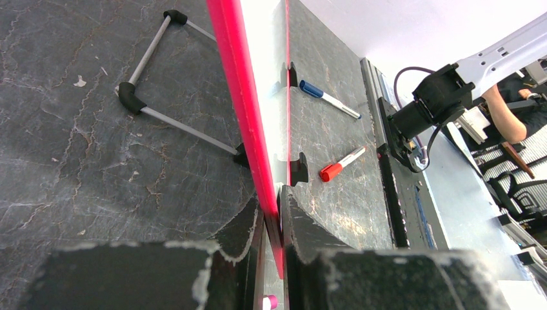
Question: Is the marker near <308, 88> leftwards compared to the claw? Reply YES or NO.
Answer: NO

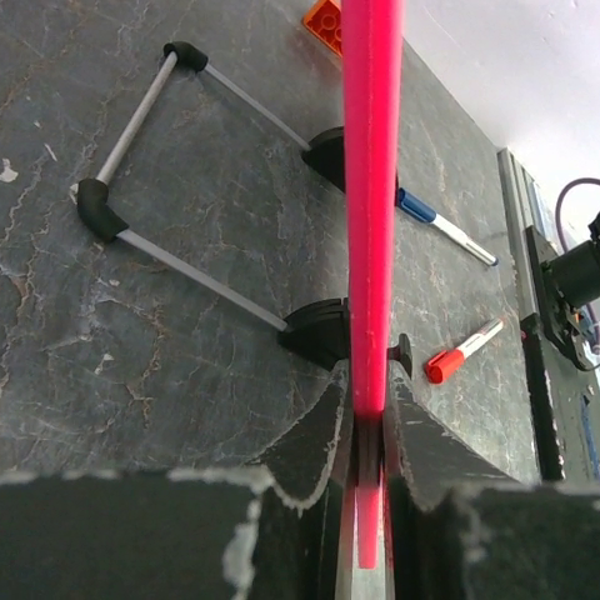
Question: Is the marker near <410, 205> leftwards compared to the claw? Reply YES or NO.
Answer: NO

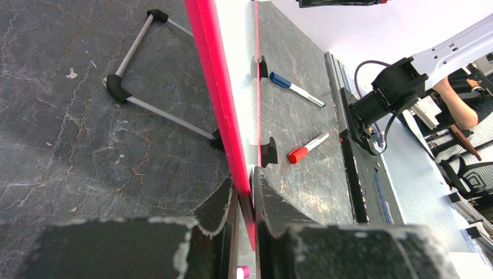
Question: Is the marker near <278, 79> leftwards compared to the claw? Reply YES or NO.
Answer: NO

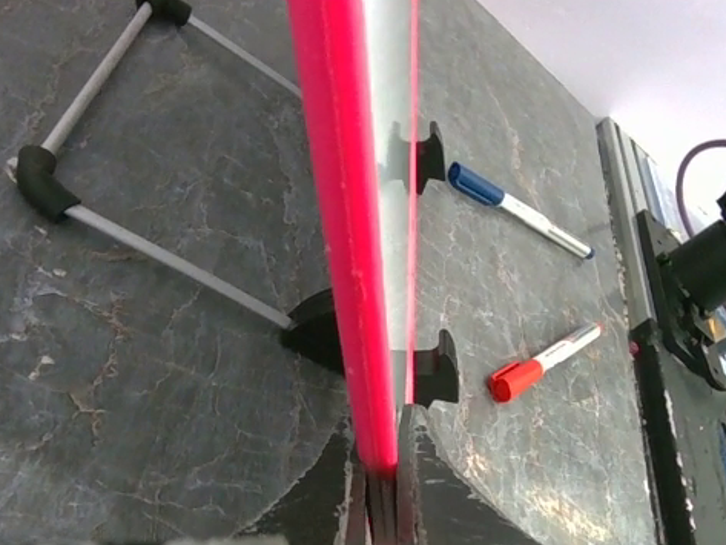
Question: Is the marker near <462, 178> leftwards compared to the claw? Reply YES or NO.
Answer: NO

